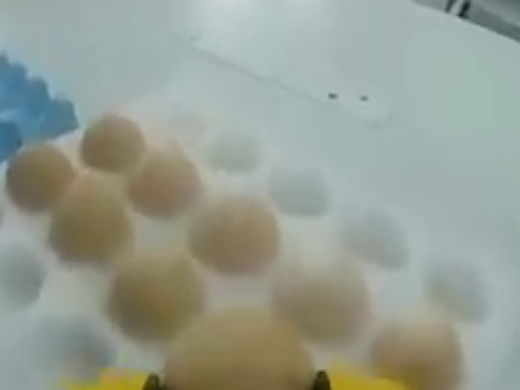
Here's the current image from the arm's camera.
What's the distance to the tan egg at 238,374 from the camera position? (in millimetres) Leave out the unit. 102
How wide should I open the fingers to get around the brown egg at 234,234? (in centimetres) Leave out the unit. 4.3
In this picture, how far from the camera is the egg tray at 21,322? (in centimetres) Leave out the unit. 16.8
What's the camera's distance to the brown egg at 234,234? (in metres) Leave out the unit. 0.203
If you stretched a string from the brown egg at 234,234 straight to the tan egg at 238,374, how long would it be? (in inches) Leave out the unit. 4.1
